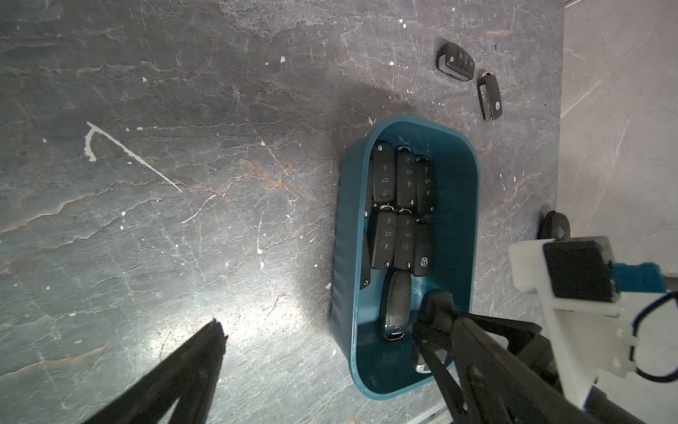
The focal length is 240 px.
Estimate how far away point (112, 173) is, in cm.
17.2
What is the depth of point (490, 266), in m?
0.410
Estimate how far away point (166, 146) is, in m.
0.186
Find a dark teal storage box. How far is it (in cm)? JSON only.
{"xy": [385, 376], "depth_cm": 24.1}
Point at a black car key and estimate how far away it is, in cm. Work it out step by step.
Position in the image: (396, 295)
Opposite edges: (392, 340), (399, 270)
Size in pixels = √((399 - 392)² + (340 - 270)²) = 70 px
Physical size ≈ 8.0 cm
Distance = focal length · physical size / size in pixels = 240 · 8.0 / 70 = 27.4 cm
